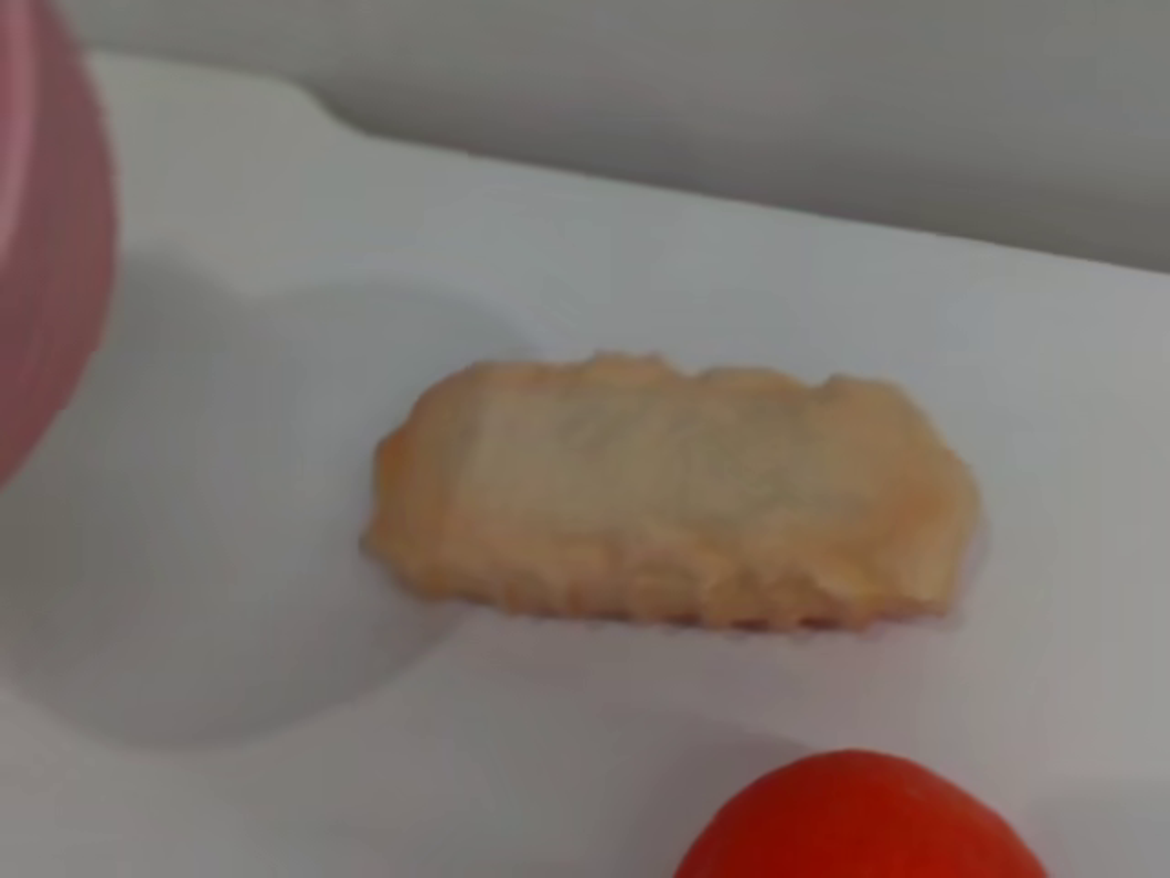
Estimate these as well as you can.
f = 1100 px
<question>i wonder if the biscuit is wider than 4.4 centimeters
(Y/N)</question>
<answer>Y</answer>
<question>What distance separates the biscuit from the camera (cm)?</question>
<answer>It's 26.3 centimeters away.</answer>
<question>how long is the thing, the biscuit
Give it in cm.</question>
<answer>It comes to about 14.8 centimeters.</answer>
